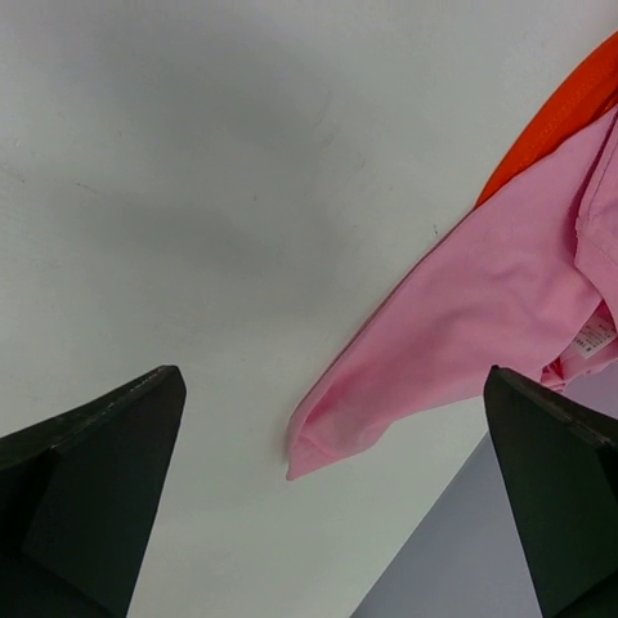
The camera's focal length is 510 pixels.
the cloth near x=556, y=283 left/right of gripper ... right
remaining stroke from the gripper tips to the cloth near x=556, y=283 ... 14 centimetres
